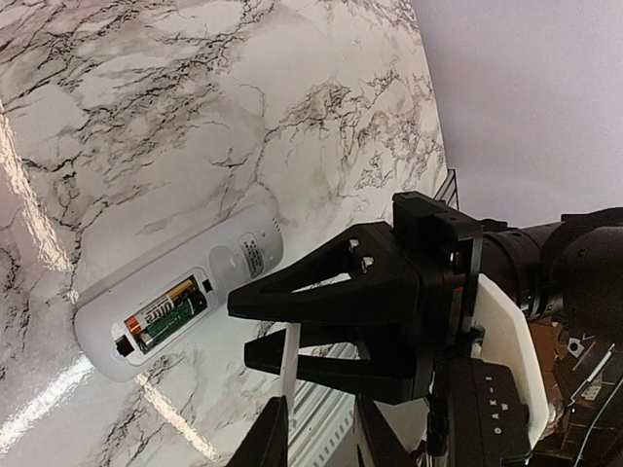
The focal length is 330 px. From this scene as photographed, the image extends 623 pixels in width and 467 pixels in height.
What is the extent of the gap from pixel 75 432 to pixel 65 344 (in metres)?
0.052

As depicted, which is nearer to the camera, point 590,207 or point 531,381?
point 531,381

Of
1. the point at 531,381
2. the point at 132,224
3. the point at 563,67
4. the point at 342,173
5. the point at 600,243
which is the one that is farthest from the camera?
the point at 563,67

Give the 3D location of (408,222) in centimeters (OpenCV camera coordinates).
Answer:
(4.0, -0.8, 14.0)

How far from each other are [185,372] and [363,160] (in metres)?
0.259

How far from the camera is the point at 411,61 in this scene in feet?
1.432

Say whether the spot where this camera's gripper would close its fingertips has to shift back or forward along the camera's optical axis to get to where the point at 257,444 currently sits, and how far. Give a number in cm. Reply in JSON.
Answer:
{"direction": "back", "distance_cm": 2.7}

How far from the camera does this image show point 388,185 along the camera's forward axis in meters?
0.385

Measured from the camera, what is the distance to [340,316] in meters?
0.127

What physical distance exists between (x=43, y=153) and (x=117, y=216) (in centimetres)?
5.1

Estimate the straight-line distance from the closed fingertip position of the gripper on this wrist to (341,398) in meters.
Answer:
0.263

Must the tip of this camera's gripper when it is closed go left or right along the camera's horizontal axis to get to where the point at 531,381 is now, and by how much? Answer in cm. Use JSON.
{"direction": "right", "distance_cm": 6.3}

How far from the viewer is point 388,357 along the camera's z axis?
5.64 inches

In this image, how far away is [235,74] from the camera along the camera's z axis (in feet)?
0.643

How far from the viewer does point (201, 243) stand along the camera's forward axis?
0.174 meters

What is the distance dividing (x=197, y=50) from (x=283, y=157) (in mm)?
102

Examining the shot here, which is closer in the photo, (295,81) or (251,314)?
(251,314)

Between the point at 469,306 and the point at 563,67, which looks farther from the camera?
the point at 563,67

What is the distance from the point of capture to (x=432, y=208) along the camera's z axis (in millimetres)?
135

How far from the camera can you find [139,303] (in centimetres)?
14.0

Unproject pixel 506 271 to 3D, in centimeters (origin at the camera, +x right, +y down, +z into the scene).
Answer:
(9.1, 1.5, 14.1)

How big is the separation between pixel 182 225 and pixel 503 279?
0.567 ft

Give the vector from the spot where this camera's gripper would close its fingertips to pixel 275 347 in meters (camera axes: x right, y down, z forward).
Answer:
(-0.021, -0.001, 0.059)

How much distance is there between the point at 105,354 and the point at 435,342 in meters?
0.148

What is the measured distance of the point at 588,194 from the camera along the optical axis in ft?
1.578

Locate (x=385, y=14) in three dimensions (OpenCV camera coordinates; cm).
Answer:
(9.3, -30.9, 37.0)

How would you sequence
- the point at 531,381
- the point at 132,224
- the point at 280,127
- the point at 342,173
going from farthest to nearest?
the point at 342,173 > the point at 280,127 > the point at 132,224 > the point at 531,381
